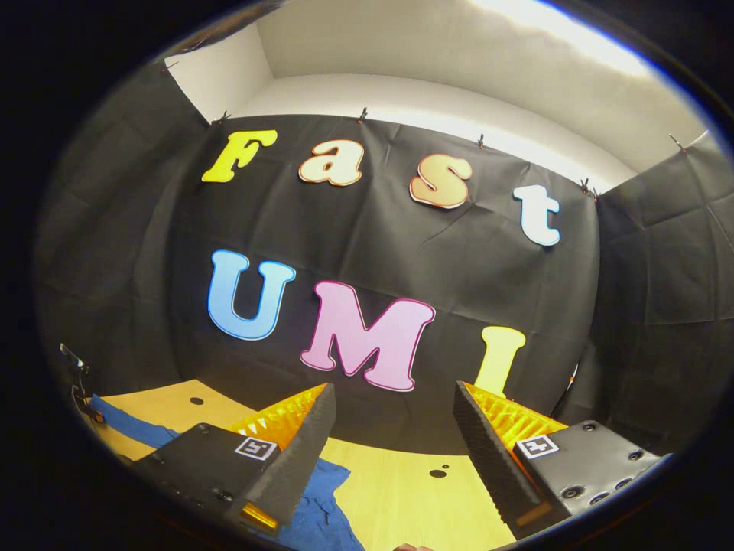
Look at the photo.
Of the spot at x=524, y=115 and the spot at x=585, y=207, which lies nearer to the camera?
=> the spot at x=585, y=207
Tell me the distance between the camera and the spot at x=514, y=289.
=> 69.1 centimetres
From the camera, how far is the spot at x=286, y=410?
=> 9.8 centimetres
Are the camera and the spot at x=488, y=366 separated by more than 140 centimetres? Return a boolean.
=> false
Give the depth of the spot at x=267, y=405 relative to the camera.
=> 69.5 centimetres
